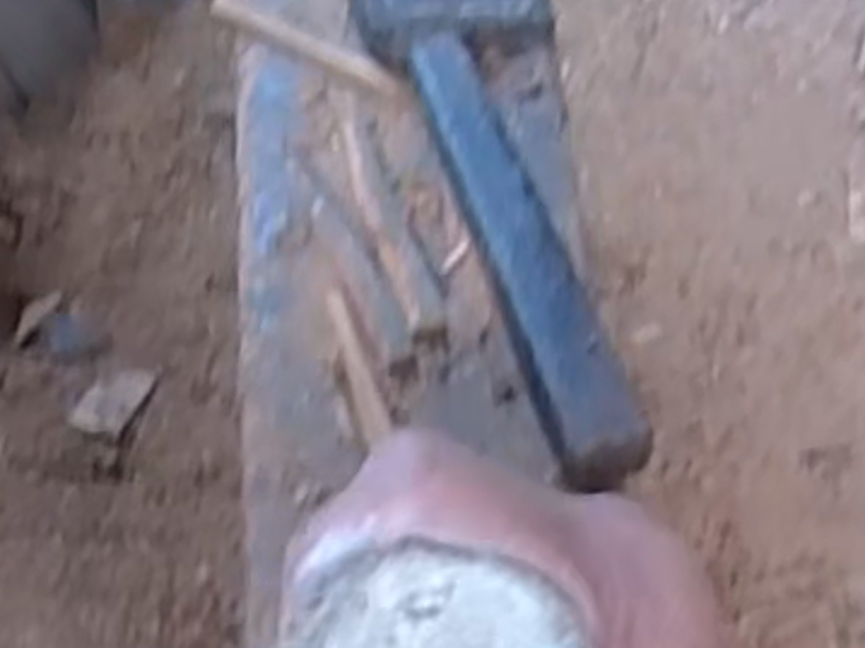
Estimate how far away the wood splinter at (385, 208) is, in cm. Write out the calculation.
Edges: (339, 105), (434, 334)
Actual size ≈ 12.9 cm
Apparent size = √((434 − 339)² + (334 − 105)²) = 248 px
Focal length ≈ 1440 px
Depth = focal length × actual size / apparent size = 1440 × 12.9 / 248 = 74.9 cm
